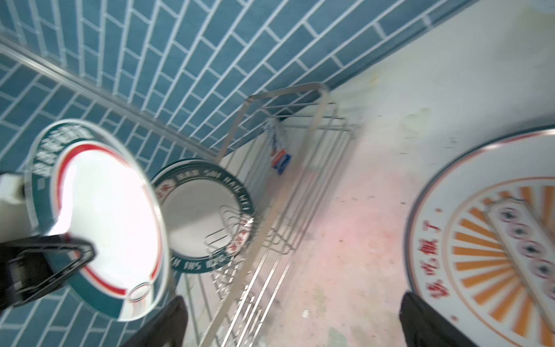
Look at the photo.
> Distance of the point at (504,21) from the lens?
~248mm
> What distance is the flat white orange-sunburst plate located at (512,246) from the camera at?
~148mm
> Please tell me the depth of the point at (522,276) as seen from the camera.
~138mm
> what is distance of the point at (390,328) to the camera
~210mm
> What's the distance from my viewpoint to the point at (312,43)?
~429mm
